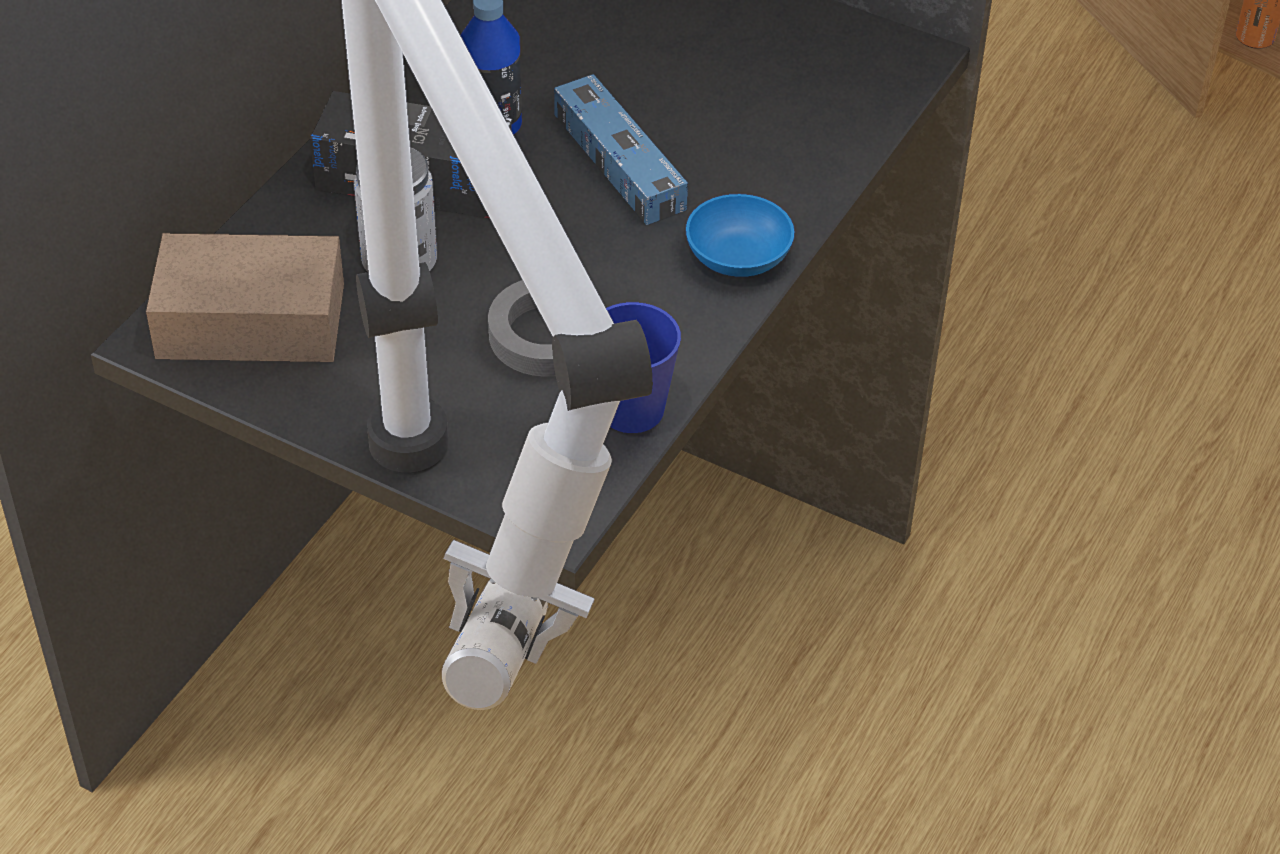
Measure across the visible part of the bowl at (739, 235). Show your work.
True size: about 10.7 cm
Opposite edges: (687, 235), (793, 235)
Size in pixels = 793 - 687 = 106 px
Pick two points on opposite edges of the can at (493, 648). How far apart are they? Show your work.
True size: about 5.2 cm
Opposite edges: (461, 633), (522, 662)
Size in pixels = sqrt((522 - 461)^2 + (662 - 633)^2) = 68 px
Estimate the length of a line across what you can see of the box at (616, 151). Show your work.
True size: about 5.8 cm
Opposite edges: (598, 167), (641, 131)
Size in pixels = sqrt((641 - 598)^2 + (167 - 131)^2) = 56 px
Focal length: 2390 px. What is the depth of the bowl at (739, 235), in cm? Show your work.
Depth = focal length * true size / size in pixels = 2390 * 10.7 / 106 = 241.3 cm
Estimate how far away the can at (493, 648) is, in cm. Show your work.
Depth = focal length * true size / size in pixels = 2390 * 5.2 / 68 = 182.8 cm
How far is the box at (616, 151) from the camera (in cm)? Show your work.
Depth = focal length * true size / size in pixels = 2390 * 5.8 / 56 = 247.5 cm
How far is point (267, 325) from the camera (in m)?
2.27
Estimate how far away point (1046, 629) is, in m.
3.18
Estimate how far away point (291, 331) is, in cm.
227.7
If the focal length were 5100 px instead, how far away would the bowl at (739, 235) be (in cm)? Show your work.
Depth = focal length * true size / size in pixels = 5100 * 10.7 / 106 = 514.8 cm
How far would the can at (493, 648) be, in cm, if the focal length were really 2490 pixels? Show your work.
Depth = focal length * true size / size in pixels = 2490 * 5.2 / 68 = 190.4 cm
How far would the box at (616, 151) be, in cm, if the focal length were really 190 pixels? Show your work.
Depth = focal length * true size / size in pixels = 190 * 5.8 / 56 = 19.7 cm
